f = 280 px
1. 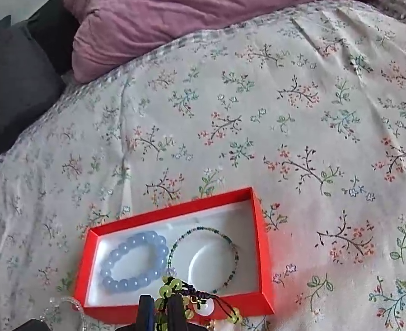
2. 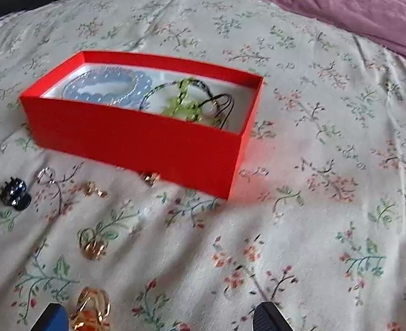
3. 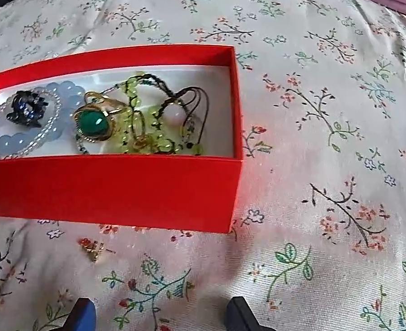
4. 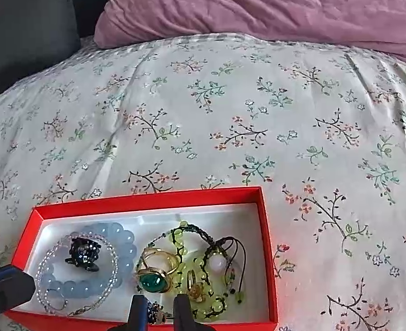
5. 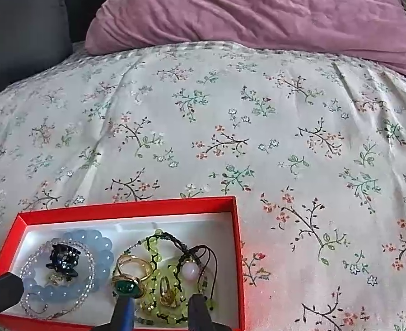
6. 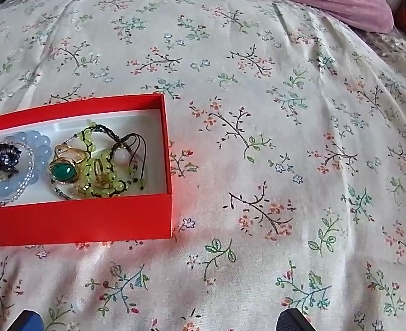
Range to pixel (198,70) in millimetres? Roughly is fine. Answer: 308mm.
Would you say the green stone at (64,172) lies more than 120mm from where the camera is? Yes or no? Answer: Yes.
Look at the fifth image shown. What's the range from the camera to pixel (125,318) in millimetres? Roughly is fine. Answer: 88mm.
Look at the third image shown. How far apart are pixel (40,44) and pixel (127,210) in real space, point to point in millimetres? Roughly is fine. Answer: 300mm.
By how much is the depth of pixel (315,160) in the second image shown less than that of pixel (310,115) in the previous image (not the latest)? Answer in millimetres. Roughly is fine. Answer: 82mm.
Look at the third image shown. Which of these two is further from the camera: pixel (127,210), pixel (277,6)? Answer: Pixel (277,6).
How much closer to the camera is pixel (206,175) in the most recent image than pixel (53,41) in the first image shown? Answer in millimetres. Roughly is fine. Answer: 578mm.
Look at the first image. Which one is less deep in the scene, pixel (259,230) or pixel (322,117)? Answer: Pixel (259,230).
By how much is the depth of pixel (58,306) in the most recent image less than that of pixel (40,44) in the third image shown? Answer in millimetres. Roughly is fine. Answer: 146mm.
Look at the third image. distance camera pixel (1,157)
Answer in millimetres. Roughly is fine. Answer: 125mm.
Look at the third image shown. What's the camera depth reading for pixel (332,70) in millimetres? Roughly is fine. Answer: 228mm.
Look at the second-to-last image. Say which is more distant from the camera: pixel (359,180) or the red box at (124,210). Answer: Pixel (359,180).
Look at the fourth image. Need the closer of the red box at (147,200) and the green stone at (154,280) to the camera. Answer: The green stone.
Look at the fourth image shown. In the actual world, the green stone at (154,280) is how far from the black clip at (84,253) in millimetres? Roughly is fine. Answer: 55mm.
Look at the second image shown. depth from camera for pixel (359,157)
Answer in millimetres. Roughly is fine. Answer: 243mm.
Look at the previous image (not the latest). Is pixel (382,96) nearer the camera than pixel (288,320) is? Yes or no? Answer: No.
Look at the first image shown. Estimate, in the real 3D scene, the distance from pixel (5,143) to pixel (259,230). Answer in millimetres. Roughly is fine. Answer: 893mm.
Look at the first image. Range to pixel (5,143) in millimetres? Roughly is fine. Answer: 761mm.
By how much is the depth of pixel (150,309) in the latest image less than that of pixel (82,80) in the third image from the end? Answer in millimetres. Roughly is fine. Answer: 269mm.
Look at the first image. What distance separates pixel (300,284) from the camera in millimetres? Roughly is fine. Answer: 208mm.
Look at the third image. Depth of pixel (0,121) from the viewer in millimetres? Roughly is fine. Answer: 143mm.
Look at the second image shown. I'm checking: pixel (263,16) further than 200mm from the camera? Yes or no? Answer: Yes.
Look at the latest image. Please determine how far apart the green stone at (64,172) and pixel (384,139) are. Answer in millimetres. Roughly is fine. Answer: 327mm.
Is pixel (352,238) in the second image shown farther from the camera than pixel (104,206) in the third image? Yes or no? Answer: Yes.
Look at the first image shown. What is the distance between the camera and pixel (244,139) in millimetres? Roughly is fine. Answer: 334mm.
